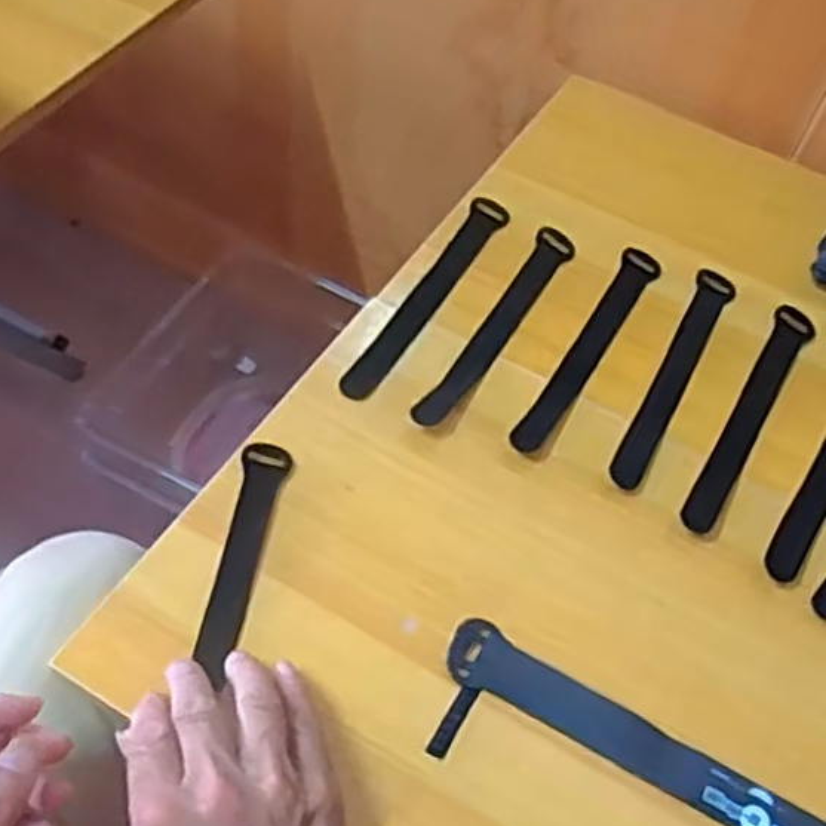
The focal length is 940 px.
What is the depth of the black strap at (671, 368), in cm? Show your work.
Endpoints: (720, 275), (620, 490)
True span: about 14.3 cm
Span in the image = sqrt((720 - 620)^2 + (490 - 275)^2) = 237 px
Depth = focal length * true span / span in the image = 940 * 14.3 / 237 = 56.7 cm
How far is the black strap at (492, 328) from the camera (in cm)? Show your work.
Endpoints: (562, 233), (425, 427)
True span: about 14.7 cm
Span in the image = sqrt((562 - 425)^2 + (427 - 233)^2) = 237 px
Depth = focal length * true span / span in the image = 940 * 14.7 / 237 = 58.3 cm
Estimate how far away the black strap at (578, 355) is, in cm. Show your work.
Endpoints: (647, 254), (517, 451)
True span: about 14.3 cm
Span in the image = sqrt((647 - 517)^2 + (451 - 254)^2) = 236 px
Depth = focal length * true span / span in the image = 940 * 14.3 / 236 = 57.0 cm
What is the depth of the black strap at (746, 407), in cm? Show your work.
Endpoints: (800, 312), (690, 531)
True span: about 14.4 cm
Span in the image = sqrt((800 - 690)^2 + (531 - 312)^2) = 245 px
Depth = focal length * true span / span in the image = 940 * 14.4 / 245 = 55.2 cm
